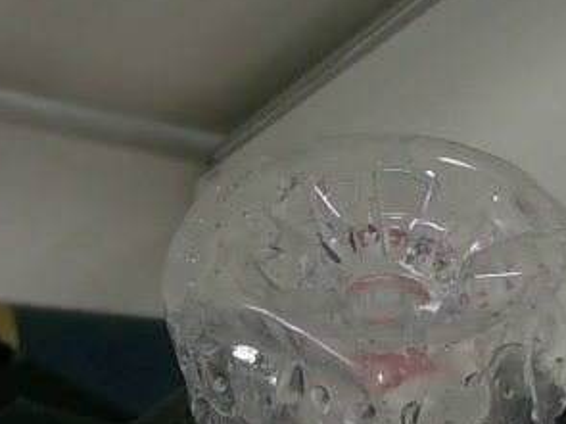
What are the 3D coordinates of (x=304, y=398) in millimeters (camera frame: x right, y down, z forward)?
(3, 25, 100)

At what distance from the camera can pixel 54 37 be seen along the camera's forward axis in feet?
2.707

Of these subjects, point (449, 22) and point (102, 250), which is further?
point (102, 250)

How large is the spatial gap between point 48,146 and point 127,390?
0.432m

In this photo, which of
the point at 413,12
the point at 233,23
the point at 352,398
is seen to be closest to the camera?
the point at 352,398

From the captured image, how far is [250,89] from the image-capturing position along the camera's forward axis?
0.908 metres

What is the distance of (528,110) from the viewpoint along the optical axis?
1.693 ft

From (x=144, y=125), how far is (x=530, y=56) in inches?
23.34

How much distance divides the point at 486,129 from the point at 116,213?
562mm

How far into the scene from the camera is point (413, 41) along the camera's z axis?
2.145 ft

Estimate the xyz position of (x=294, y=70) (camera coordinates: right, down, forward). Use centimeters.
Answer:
(1.5, -15.6, 85.9)

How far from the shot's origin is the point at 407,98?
643 millimetres

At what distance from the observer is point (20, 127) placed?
3.180ft

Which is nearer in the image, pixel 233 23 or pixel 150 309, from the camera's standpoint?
pixel 233 23

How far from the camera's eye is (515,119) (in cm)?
52.6

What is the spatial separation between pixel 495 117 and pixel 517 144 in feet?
0.112

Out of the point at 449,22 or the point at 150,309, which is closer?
the point at 449,22

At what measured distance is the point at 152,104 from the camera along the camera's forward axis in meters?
0.958

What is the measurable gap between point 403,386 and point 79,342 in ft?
1.938

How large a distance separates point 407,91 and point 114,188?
1.557ft

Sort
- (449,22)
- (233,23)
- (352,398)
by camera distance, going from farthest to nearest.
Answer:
1. (233,23)
2. (449,22)
3. (352,398)

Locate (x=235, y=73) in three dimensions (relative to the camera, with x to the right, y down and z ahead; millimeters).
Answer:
(-50, -152, 876)

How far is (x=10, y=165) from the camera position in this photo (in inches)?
37.26
